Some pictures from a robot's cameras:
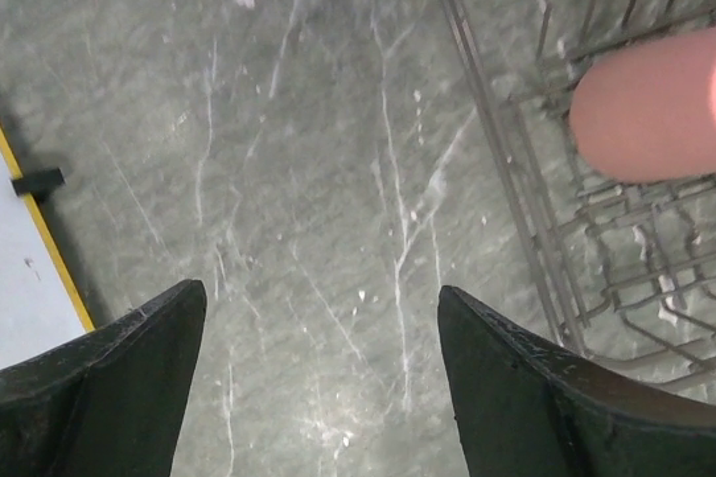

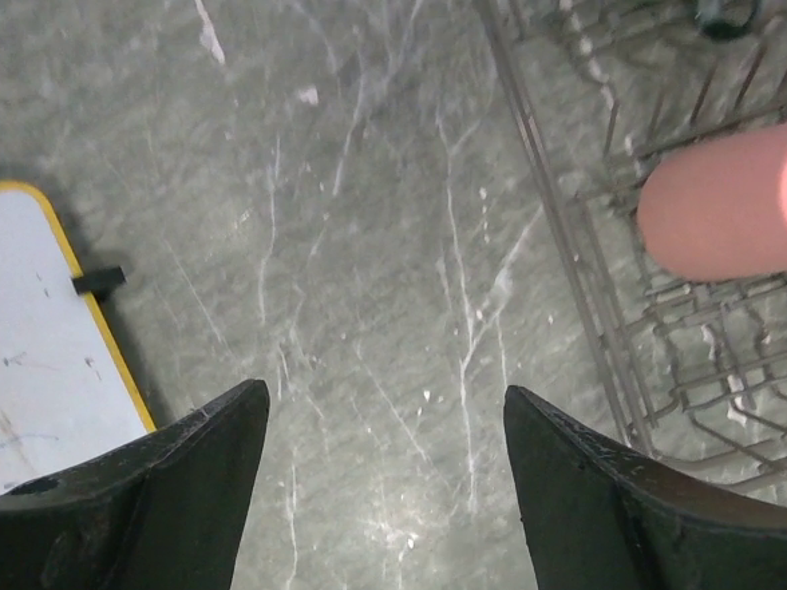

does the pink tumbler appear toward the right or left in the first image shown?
Right.
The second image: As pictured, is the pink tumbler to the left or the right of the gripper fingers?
Right.
